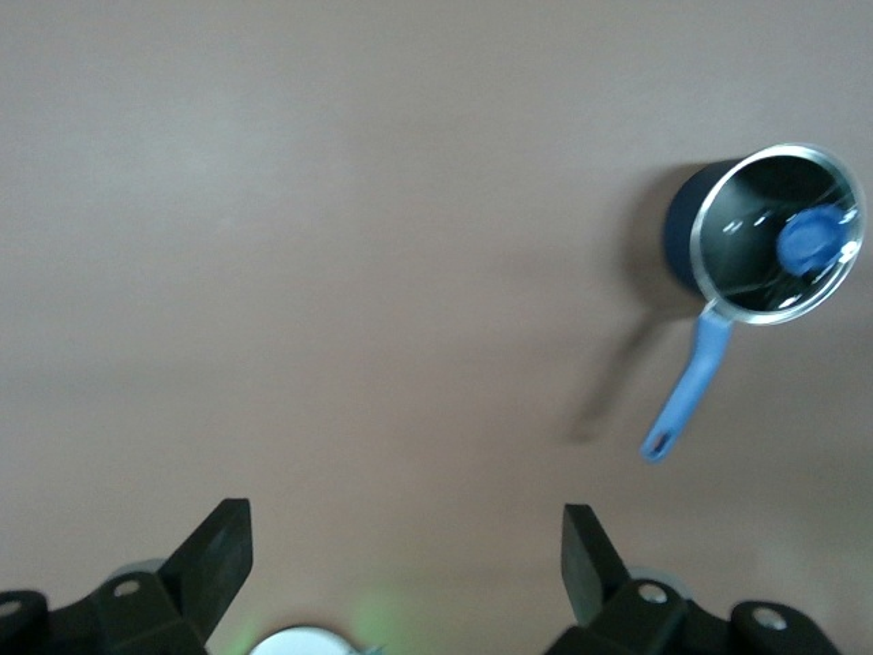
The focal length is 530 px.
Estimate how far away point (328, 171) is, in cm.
56.0
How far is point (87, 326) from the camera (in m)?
0.585
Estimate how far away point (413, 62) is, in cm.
53.9
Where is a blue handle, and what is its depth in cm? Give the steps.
Pixel: (714, 328)
Edges: (655, 462), (719, 317)
Apparent span = √((719 - 655)² + (462 - 317)²) = 158 px
Actual span ≈ 16.6 cm
Depth = focal length · actual span / apparent span = 530 · 16.6 / 158 = 55.7 cm
